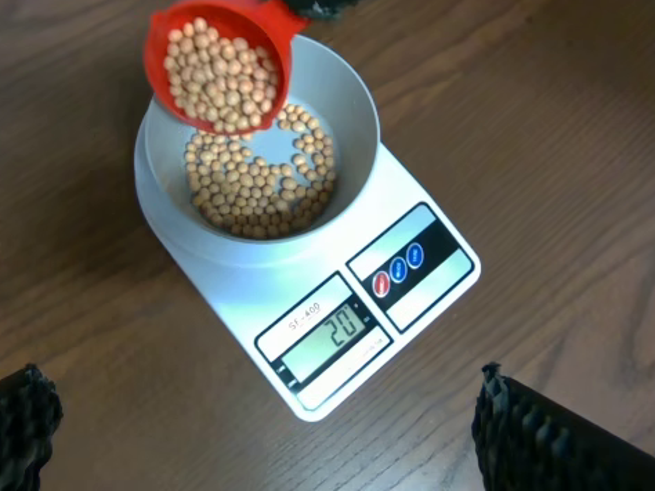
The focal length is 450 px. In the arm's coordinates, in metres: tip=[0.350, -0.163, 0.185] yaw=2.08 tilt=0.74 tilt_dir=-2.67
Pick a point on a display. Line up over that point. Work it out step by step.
Display: at (342, 325)
Going straight down, the gripper lands at: (258, 382)
Error right in the picture ≈ 0.050 m
Error up in the picture ≈ 0.034 m
Picture right, in the arm's axes = (cos(yaw), sin(yaw)) = (cos(2.08), sin(2.08)) = (-0.487, 0.873)
Picture up, in the arm's axes = (-sin(yaw), cos(yaw)) = (-0.873, -0.487)
Move = error right × picture right + error up × picture up = 0.050 × (-0.487, 0.873) + 0.034 × (-0.873, -0.487) = (-0.054, 0.027) m
New position = tip + move = (0.350, -0.163) + (-0.054, 0.027) = (0.296, -0.136) m
Distance to move = √((-0.054)² + 0.027²) = 0.060 m
Lined up already (within 0.02 m)? 0.060 ≥ 0.02, so no
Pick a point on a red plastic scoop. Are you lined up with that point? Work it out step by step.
Red plastic scoop: at (264, 22)
Going straight down, the gripper lands at: (258, 382)
Error right in the picture ≈ -0.001 m
Error up in the picture ≈ 0.134 m
Picture right, in the arm's axes = (cos(yaw), sin(yaw)) = (cos(2.08), sin(2.08)) = (-0.487, 0.873)
Picture up, in the arm's axes = (-sin(yaw), cos(yaw)) = (-0.873, -0.487)
Move = error right × picture right + error up × picture up = -0.001 × (-0.487, 0.873) + 0.134 × (-0.873, -0.487) = (-0.116, -0.066) m
New position = tip + move = (0.350, -0.163) + (-0.116, -0.066) = (0.234, -0.229) m
Distance to move = √((-0.116)² + (-0.066)²) = 0.133 m
Lined up (within 0.02 m)? 0.133 ≥ 0.02, so no
